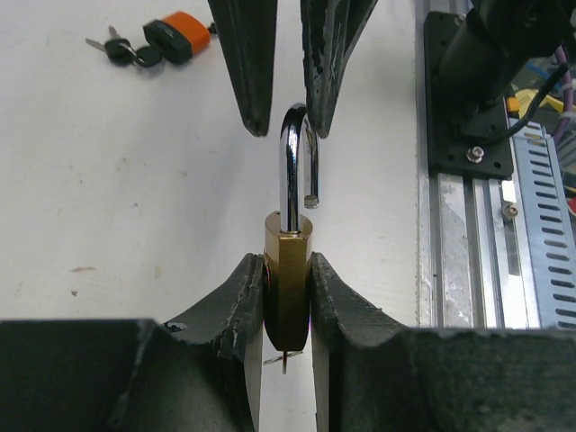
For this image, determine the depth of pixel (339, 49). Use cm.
10.9 cm.
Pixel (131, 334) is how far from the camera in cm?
3.4 cm.
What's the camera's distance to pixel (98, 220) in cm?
25.5 cm.
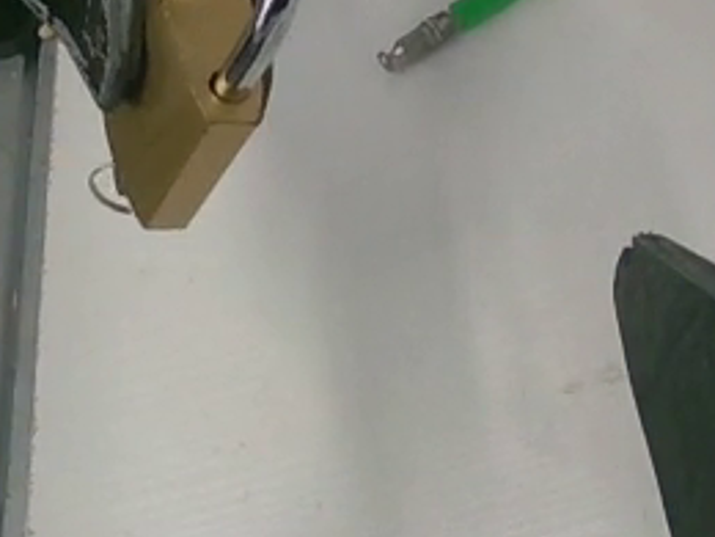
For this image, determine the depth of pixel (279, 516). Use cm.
35.0 cm.
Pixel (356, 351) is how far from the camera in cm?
36.9 cm.
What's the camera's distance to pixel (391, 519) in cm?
33.9 cm.
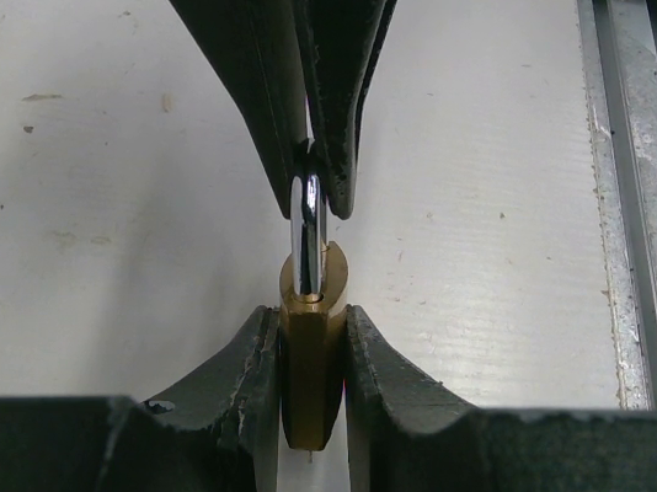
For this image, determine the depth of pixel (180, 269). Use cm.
17.0 cm.
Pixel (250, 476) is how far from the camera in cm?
7.1 cm.
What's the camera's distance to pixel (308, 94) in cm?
9.5 cm.
